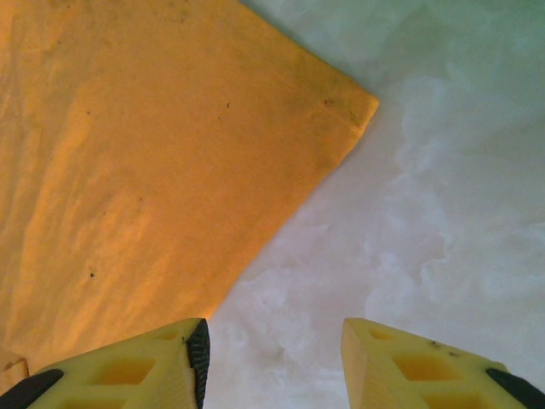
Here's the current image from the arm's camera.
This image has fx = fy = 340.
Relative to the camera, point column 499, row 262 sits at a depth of 6 in.
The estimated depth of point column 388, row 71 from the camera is 6 in.
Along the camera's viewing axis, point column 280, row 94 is 7 in out.
